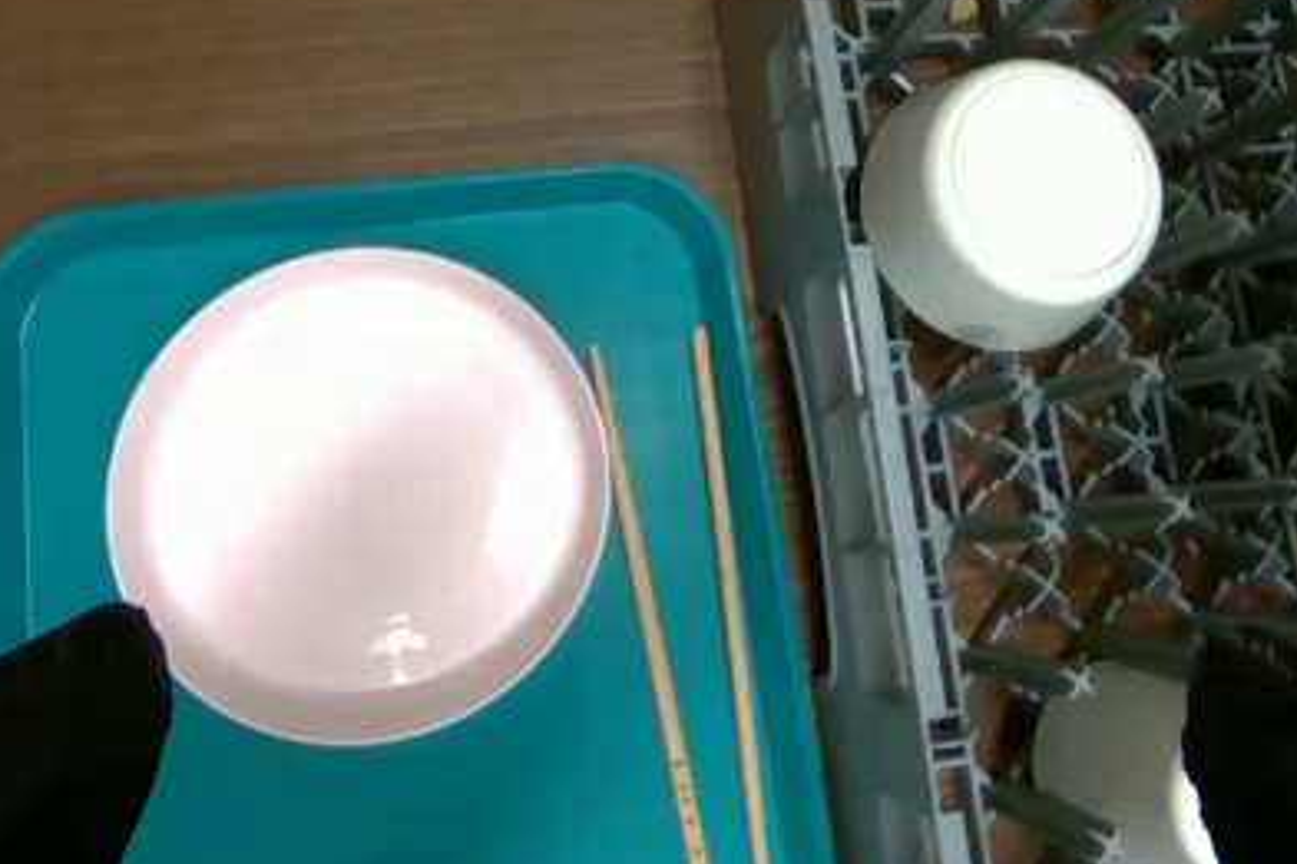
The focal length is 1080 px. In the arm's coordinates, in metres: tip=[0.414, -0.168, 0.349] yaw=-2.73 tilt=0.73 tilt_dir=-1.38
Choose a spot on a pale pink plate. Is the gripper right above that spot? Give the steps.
Pale pink plate: at (358, 494)
Going straight down, the gripper lands at: (507, 583)
Gap right in the picture ≈ -0.060 m
Gap up in the picture ≈ 0.034 m
Picture right, in the arm's axes = (cos(yaw), sin(yaw)) = (cos(-2.73), sin(-2.73)) = (-0.916, -0.400)
Picture up, in the arm's axes = (-sin(yaw), cos(yaw)) = (0.400, -0.916)
Move = gap right × picture right + gap up × picture up = -0.060 × (-0.916, -0.400) + 0.034 × (0.400, -0.916) = (0.069, -0.007) m
Target = tip + move = (0.414, -0.168) + (0.069, -0.007) = (0.483, -0.175) m
Length of the move = √(0.069² + (-0.007)²) = 0.069 m
Lined up (within 0.02 m)? 0.069 ≥ 0.02, so no
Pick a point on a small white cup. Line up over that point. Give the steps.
Small white cup: at (1014, 180)
Going straight down, the gripper lands at: (507, 583)
Gap right in the picture ≈ 0.175 m
Gap up in the picture ≈ 0.147 m
Picture right, in the arm's axes = (cos(yaw), sin(yaw)) = (cos(-2.73), sin(-2.73)) = (-0.916, -0.400)
Picture up, in the arm's axes = (-sin(yaw), cos(yaw)) = (0.400, -0.916)
Move = gap right × picture right + gap up × picture up = 0.175 × (-0.916, -0.400) + 0.147 × (0.400, -0.916) = (-0.102, -0.205) m
Target = tip + move = (0.414, -0.168) + (-0.102, -0.205) = (0.312, -0.373) m
Length of the move = √((-0.102)² + (-0.205)²) = 0.229 m
Lined up to begin with (within 0.02 m)? 0.229 ≥ 0.02, so no
